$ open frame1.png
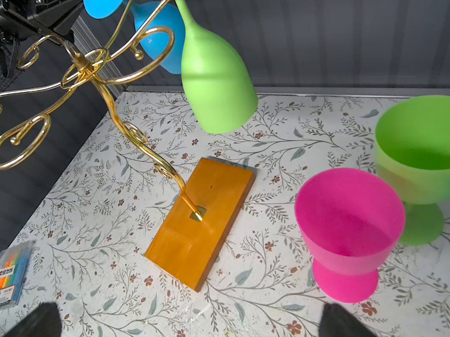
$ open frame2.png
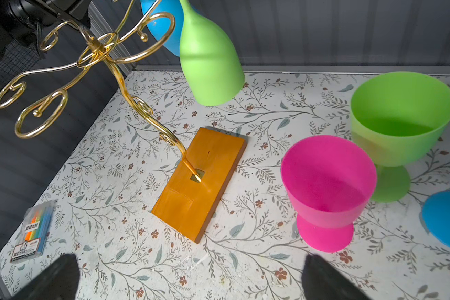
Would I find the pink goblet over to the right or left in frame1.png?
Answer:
right
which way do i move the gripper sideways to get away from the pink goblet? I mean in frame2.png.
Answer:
left
